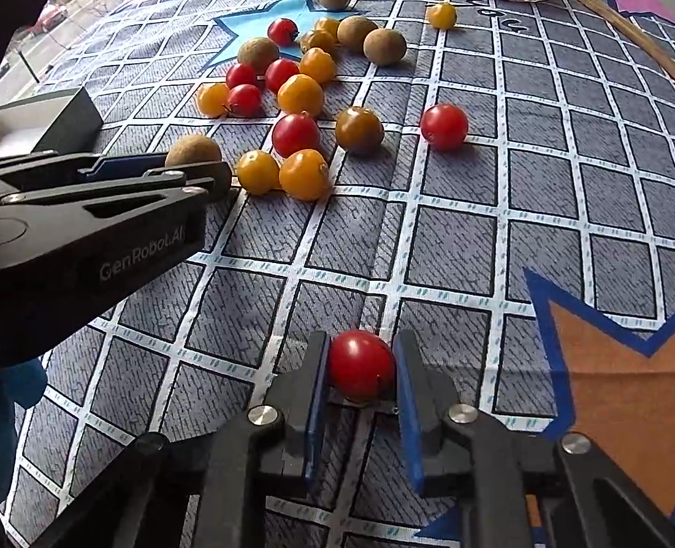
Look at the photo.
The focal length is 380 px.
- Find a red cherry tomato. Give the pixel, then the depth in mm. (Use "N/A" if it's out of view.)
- 360,363, 109 mm
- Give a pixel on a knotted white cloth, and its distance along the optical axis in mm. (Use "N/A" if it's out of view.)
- N/A
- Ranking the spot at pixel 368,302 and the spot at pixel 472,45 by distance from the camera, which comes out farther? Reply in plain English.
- That would be the spot at pixel 472,45.
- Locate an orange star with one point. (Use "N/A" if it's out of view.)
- 639,400
